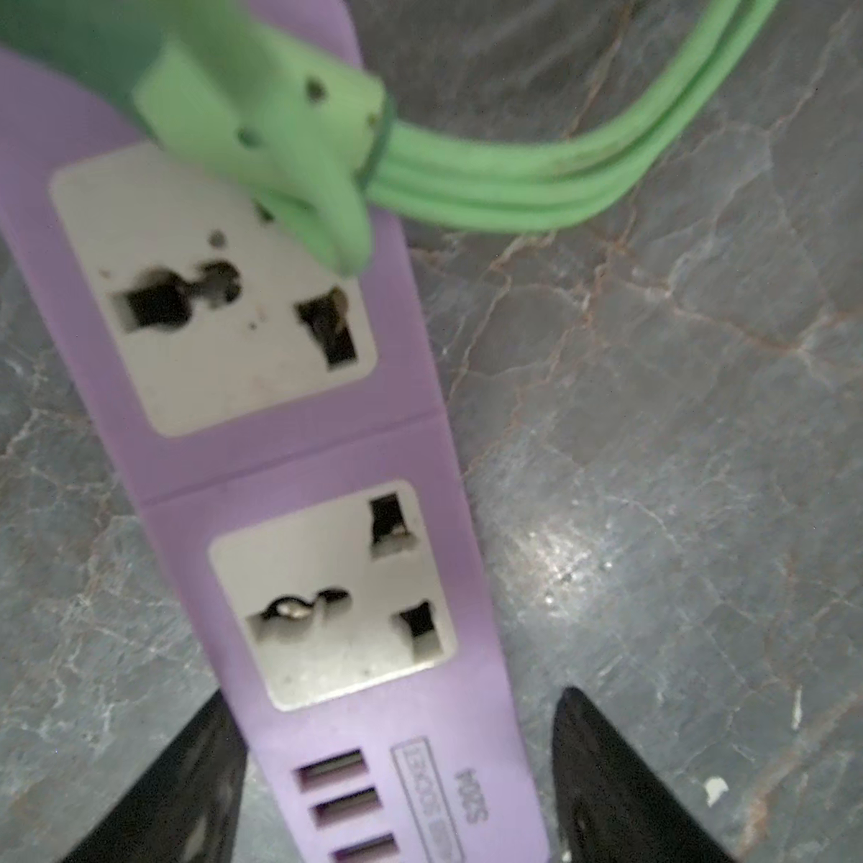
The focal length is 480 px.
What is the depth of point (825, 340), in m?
0.108
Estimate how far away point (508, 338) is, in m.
0.101
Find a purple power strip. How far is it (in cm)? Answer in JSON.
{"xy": [431, 729], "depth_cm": 9.3}
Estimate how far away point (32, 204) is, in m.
0.061
